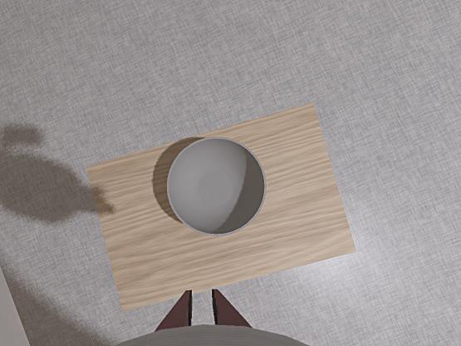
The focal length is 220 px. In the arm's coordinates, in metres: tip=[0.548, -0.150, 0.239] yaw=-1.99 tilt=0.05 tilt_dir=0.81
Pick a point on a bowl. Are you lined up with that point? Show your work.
Bowl: at (216, 186)
Spot straight below the gripper: (206, 241)
Offset right in the image: about 0.020 m
Offset up in the image: about 0.090 m
Image right, in the arm's axes = (cos(yaw), sin(yaw)) = (cos(-1.99), sin(-1.99)) = (-0.407, -0.913)
Image up, in the arm's axes = (-sin(yaw), cos(yaw)) = (0.913, -0.407)
Move = offset right * image right + offset up * image up = 0.020 * (-0.407, -0.913) + 0.090 * (0.913, -0.407) = (0.074, -0.055) m
Target = tip + move = (0.548, -0.150) + (0.074, -0.055) = (0.622, -0.205) m
Distance to move = sqrt(0.074^2 + (-0.055)^2) = 0.092 m
Lined up (within 0.02 m)? 0.092 >= 0.02, so no
